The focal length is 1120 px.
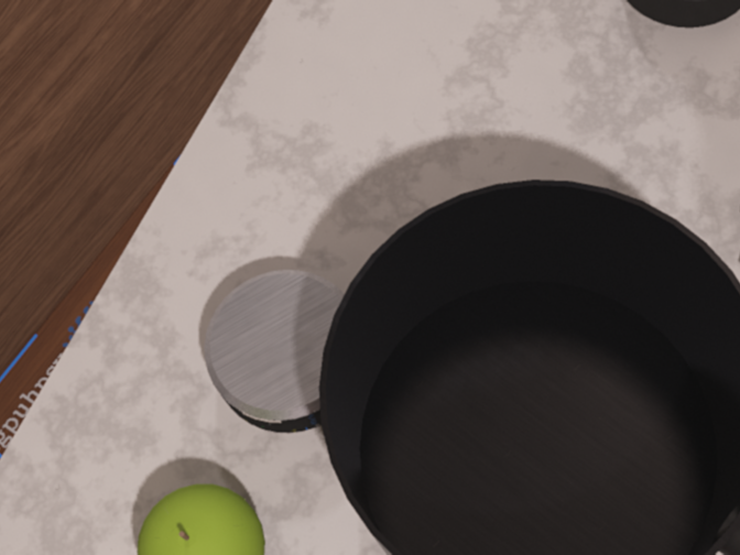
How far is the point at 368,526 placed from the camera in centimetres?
47.4

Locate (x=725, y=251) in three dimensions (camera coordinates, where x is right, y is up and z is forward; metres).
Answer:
(0.200, 0.015, 0.627)

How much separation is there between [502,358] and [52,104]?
1247 mm

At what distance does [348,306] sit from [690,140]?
0.260 meters

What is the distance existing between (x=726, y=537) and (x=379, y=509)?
19.3cm

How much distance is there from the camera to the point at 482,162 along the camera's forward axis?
665 mm

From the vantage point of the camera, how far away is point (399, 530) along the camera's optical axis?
1.910 feet

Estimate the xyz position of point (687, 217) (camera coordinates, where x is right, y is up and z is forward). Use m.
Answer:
(0.182, 0.034, 0.638)

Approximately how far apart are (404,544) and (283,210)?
0.687 ft

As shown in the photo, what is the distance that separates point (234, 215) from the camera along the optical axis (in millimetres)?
668

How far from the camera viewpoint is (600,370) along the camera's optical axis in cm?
60.4

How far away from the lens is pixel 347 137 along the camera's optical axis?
2.234ft

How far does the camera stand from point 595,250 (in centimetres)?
57.8

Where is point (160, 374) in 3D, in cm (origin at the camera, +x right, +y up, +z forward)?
(-11.8, -5.5, 63.3)

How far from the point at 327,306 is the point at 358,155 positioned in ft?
0.383

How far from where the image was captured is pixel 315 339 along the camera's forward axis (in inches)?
23.41

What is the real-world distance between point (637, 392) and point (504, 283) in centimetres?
9.4

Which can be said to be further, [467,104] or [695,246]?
[467,104]

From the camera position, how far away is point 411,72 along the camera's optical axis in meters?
0.694
